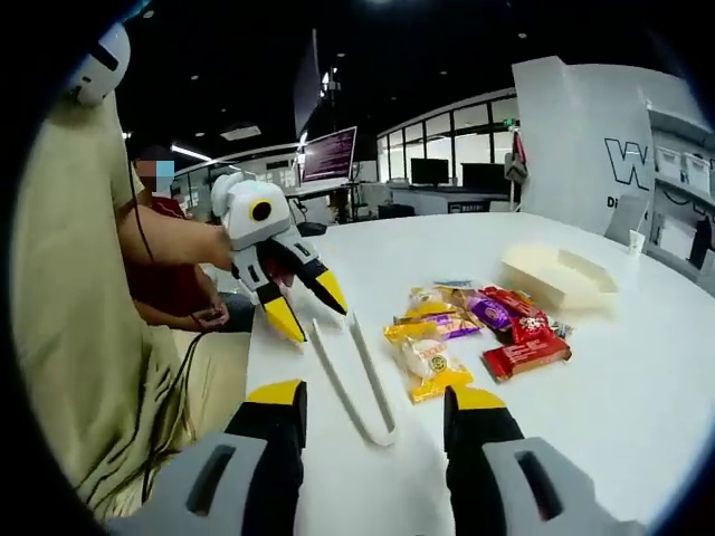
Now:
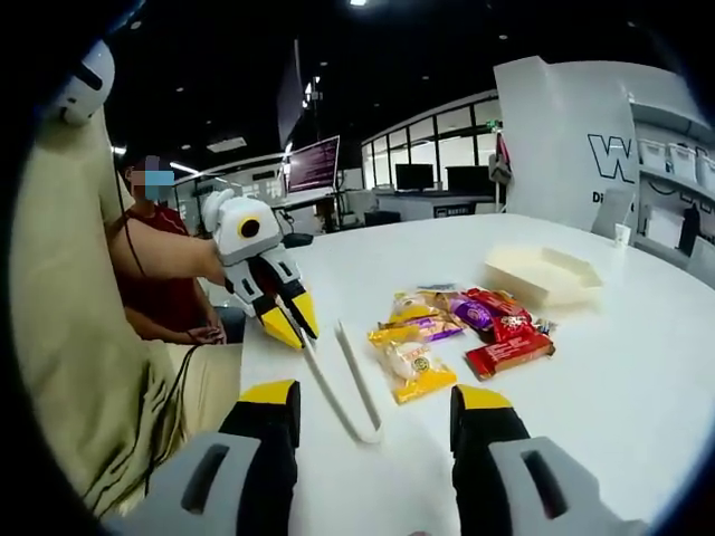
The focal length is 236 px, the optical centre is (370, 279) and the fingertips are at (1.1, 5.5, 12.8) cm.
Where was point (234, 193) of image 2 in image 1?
[244, 176]
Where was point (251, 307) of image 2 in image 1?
[255, 295]
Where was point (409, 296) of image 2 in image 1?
[426, 291]
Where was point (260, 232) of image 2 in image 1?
[272, 215]
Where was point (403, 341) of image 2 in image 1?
[420, 338]
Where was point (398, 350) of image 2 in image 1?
[414, 347]
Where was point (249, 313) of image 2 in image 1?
[253, 301]
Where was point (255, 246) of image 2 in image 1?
[266, 229]
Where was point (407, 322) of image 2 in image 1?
[424, 318]
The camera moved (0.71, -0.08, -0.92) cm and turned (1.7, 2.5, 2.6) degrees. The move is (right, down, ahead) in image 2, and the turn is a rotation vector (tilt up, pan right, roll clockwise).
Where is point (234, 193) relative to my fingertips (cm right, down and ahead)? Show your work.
In image 1: (244, 176)
Lens distortion: too large to triangulate
Depth ≈ 22.9 cm
Right of the camera ≈ -16.0 cm
Down from the camera ≈ -10.1 cm
Offset = (right, down, depth) - fingertips = (-16.0, -10.1, 22.9) - (1.1, 5.5, 12.8) = (-17.1, -15.6, 10.1) cm
Between the fingers? no
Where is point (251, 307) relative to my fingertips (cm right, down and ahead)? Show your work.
In image 1: (255, 295)
Lens distortion: small
With the camera's turn undone = (255, 295) rotated by (-1.7, -2.5, -2.6) degrees = (243, 308)
Shift in x = 243 - 251 = -8 px, too small to triangulate
Depth ≈ 21.6 cm
Right of the camera ≈ -12.0 cm
Down from the camera ≈ 2.8 cm
Offset = (right, down, depth) - fingertips = (-12.0, 2.8, 21.6) - (1.1, 5.5, 12.8) = (-13.1, -2.7, 8.8) cm
Between the fingers? no
